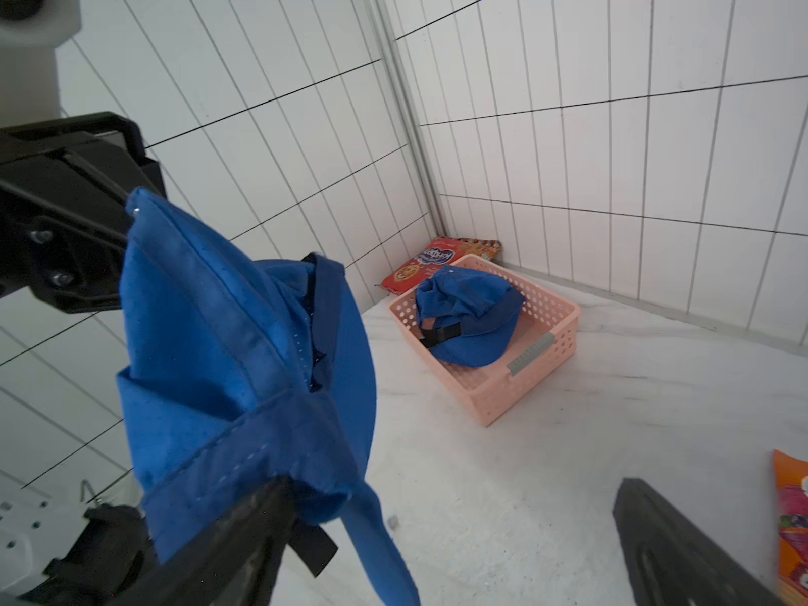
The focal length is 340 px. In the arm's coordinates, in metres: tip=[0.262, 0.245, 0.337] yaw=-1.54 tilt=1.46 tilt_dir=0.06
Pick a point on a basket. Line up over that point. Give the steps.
Basket: pixel (505, 399)
Spot straight below the gripper: below the picture
Gap right in the picture ≈ 0.000 m
Gap up in the picture ≈ 0.281 m
Picture right, in the arm's axes = (cos(yaw), sin(yaw)) = (cos(-1.54), sin(-1.54)) = (0.031, -1.000)
Picture up, in the arm's axes = (-sin(yaw), cos(yaw)) = (1.000, 0.031)
Move = gap right · picture right + gap up · picture up = 0.000 · (0.031, -1.000) + 0.281 · (1.000, 0.031) = (0.281, 0.009) m
Target = tip + move = (0.262, 0.245) + (0.281, 0.009) = (0.543, 0.254) m
Length of the move = √(0.281² + 0.009²) = 0.281 m
Lined up before moving (within 0.02 m)? 0.281 ≥ 0.02, so no
